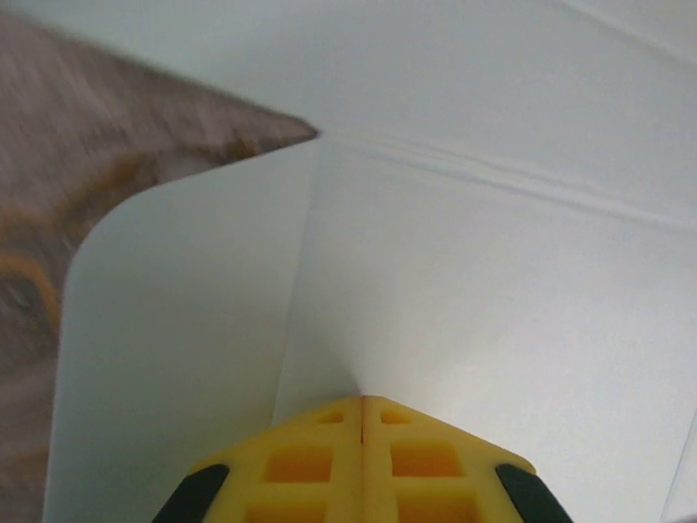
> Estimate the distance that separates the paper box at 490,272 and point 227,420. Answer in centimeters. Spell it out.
seven centimetres
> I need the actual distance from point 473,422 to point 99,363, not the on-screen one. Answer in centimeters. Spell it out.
nine centimetres
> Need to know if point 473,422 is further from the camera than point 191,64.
yep
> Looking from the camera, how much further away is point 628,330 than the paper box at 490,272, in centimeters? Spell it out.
two centimetres
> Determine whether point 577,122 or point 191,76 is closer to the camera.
point 191,76
